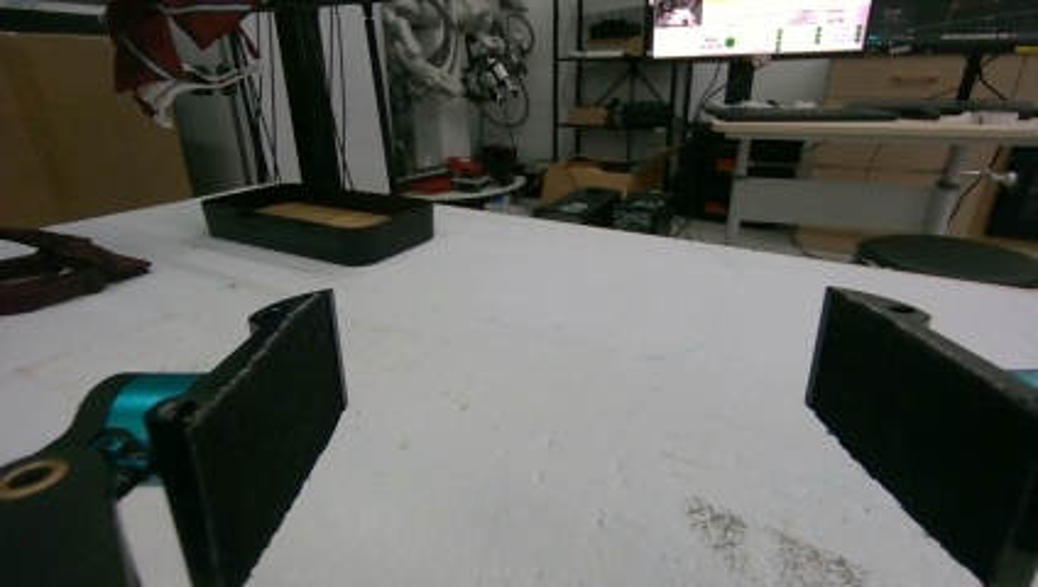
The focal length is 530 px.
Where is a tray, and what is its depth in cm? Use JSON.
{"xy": [329, 238], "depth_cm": 39.0}
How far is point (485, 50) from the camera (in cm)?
285.9
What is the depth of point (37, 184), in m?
1.01
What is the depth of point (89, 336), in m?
0.29
